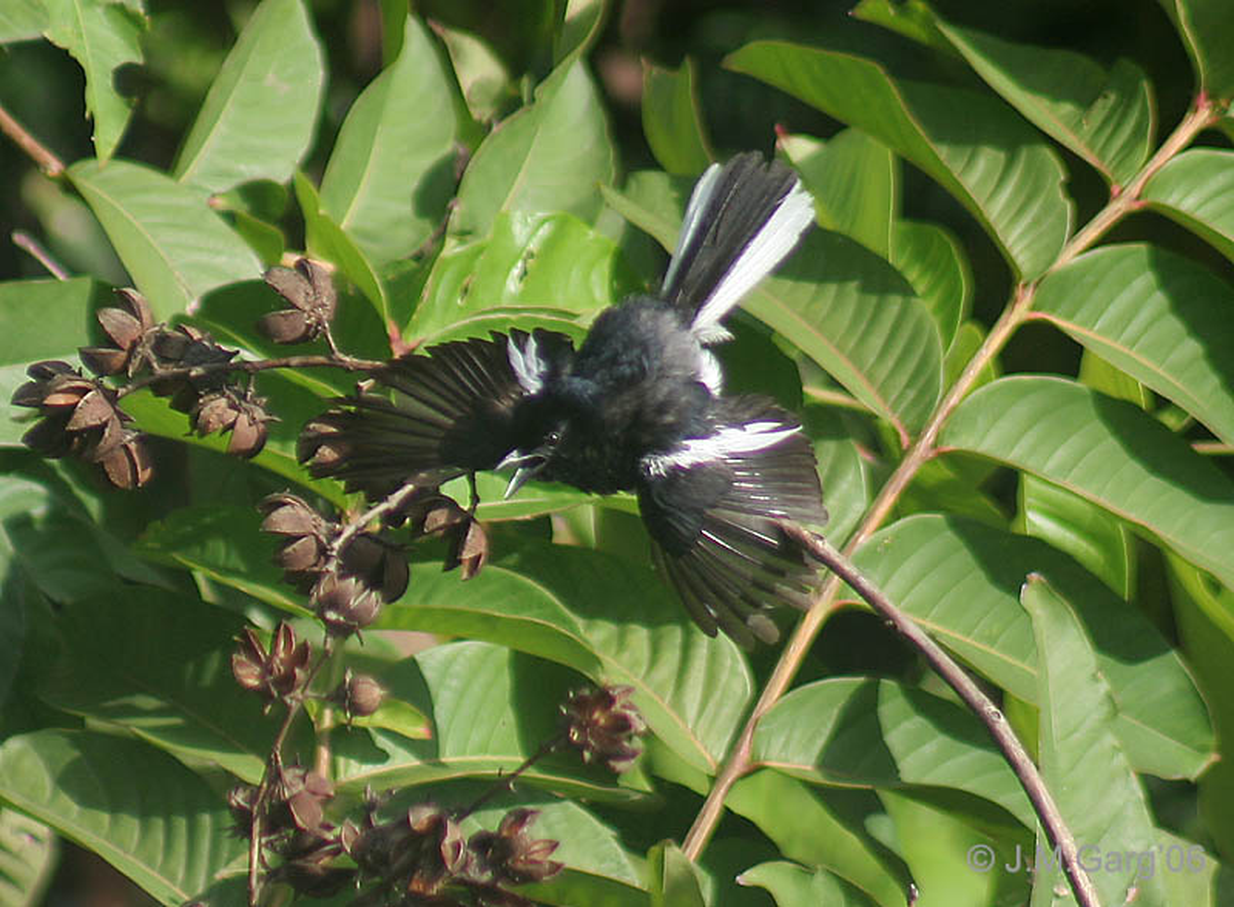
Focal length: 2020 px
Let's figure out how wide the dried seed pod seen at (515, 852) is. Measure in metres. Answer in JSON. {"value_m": 0.025}
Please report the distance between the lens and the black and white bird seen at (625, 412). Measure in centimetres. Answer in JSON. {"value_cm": 65.1}
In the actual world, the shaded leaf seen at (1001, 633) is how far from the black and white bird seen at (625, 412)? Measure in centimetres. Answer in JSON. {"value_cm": 19.6}
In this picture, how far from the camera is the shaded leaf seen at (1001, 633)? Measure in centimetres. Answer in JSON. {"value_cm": 75.9}
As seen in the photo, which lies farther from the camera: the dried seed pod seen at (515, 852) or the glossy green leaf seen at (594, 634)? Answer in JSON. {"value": "glossy green leaf"}
